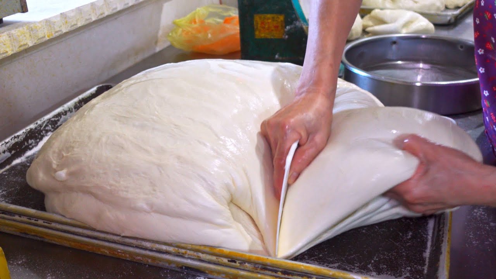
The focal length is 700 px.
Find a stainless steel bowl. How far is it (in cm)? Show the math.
Pixel: (416, 72)
Opposite edges: (343, 58), (478, 85)
Apparent size = √((478 − 343)² + (85 − 58)²) = 138 px
Physical size ≈ 27.5 cm
Depth = focal length × physical size / apparent size = 700 × 27.5 / 138 = 139.5 cm
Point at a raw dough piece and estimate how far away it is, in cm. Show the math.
Pixel: (224, 160)
Opposite edges: (30, 167), (478, 157)
Apparent size = √((478 − 30)² + (167 − 157)²) = 448 px
Physical size ≈ 60.8 cm
Depth = focal length × physical size / apparent size = 700 × 60.8 / 448 = 95.0 cm
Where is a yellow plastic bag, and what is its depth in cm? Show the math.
Pixel: (207, 31)
Opposite edges: (167, 35), (239, 26)
Apparent size = √((239 − 167)² + (35 − 26)²) = 73 px
Physical size ≈ 16.8 cm
Depth = focal length × physical size / apparent size = 700 × 16.8 / 73 = 161.1 cm
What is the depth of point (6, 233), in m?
0.981
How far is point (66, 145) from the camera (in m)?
0.979
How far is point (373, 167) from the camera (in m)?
0.928
